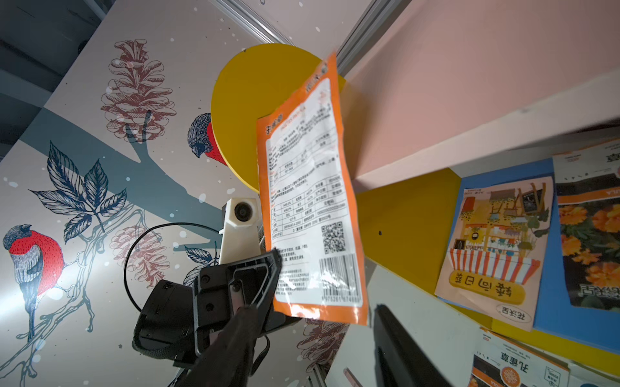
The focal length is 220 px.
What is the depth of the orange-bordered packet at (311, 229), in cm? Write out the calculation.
Real size: about 16.5 cm
Edge pixels: (293, 92), (324, 319)
Apparent size = sqrt((324 - 293)^2 + (319 - 92)^2) = 229 px
Depth = focal length * real size / apparent size = 220 * 16.5 / 229 = 15.9 cm
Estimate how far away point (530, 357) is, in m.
0.311
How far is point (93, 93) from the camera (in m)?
0.529
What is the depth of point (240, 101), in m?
0.256
